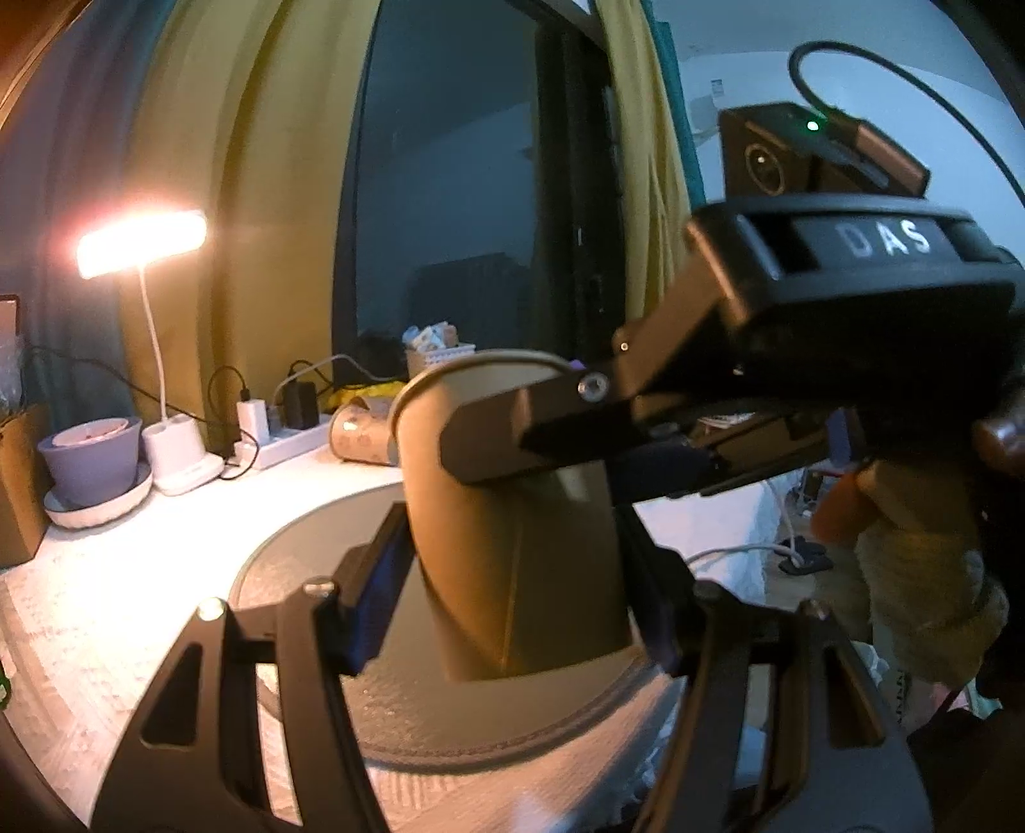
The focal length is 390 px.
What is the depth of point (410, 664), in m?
0.17
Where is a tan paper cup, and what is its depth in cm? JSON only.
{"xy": [517, 559], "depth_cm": 9.0}
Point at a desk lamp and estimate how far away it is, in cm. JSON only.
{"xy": [183, 475], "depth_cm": 37.0}
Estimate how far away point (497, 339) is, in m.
1.14
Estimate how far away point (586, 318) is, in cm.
125.9
